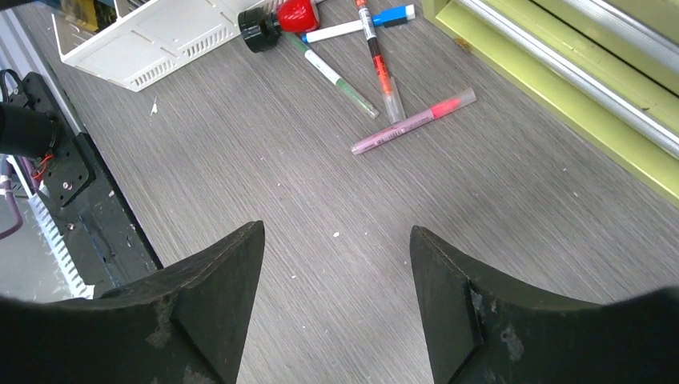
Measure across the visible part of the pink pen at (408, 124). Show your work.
True size ~ 11.9 cm
Edge pixels: (352, 152), (474, 93)
Size in pixels = sqrt((474 - 352)**2 + (152 - 93)**2) = 136 px
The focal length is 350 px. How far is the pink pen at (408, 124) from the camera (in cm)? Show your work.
Depth = focal length * true size / size in pixels = 350 * 11.9 / 136 = 30.6 cm
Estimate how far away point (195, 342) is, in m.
0.082
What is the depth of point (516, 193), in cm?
29.2
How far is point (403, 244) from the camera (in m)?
0.317
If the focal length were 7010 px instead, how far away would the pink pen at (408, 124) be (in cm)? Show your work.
Depth = focal length * true size / size in pixels = 7010 * 11.9 / 136 = 613.4 cm
